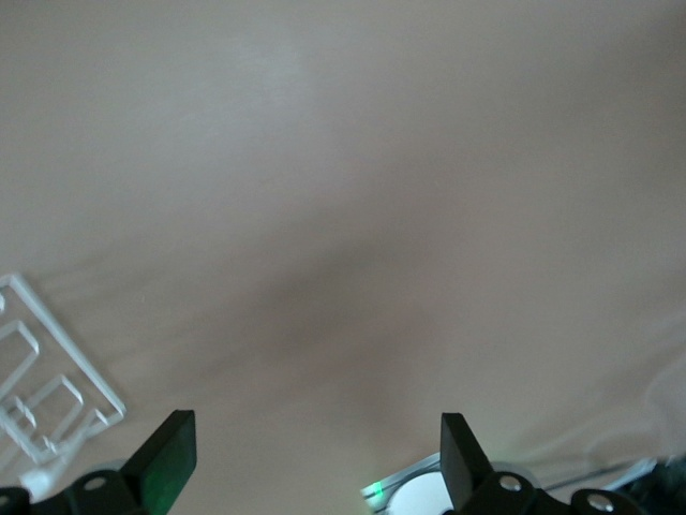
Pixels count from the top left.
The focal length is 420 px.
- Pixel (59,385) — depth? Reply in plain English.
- Pixel (59,385) sits about 0.559 m away.
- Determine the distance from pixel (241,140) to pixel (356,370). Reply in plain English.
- Somewhere around 0.365 m.
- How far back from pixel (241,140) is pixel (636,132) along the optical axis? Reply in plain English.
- Estimated 0.085 m.
